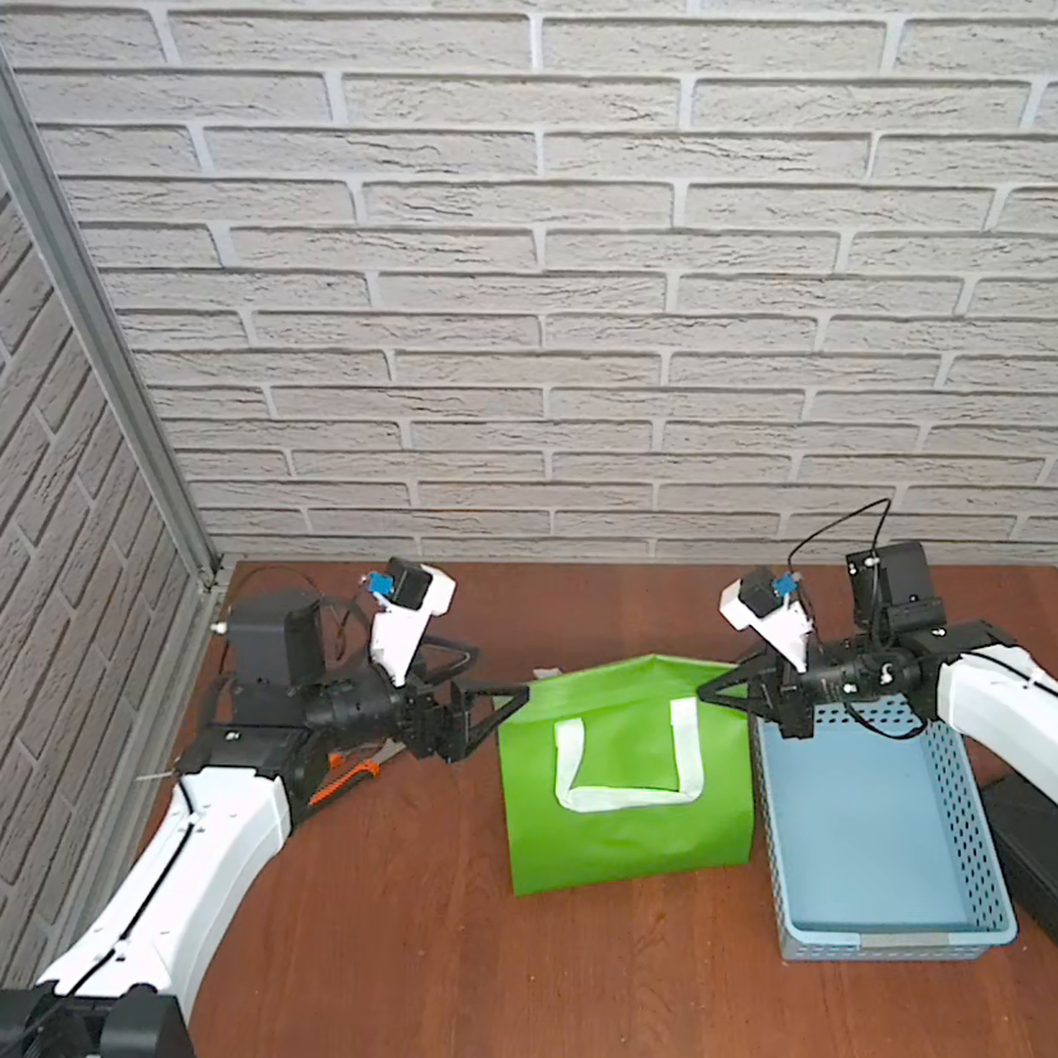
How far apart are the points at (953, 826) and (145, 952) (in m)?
0.773
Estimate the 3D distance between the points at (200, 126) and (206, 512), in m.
0.493
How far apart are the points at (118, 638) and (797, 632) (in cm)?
77.1
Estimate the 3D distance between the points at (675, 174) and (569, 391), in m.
0.264
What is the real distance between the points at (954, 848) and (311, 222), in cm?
90.0
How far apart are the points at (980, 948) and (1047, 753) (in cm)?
36.5
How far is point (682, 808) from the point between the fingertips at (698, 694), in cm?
11.0
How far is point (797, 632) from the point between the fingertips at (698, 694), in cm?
11.8
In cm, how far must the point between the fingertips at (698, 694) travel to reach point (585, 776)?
12.9
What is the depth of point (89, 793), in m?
1.011
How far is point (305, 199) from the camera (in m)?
0.900
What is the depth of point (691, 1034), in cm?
85.6
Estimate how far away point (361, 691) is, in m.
0.707
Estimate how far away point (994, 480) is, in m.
1.170
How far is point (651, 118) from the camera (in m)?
0.838
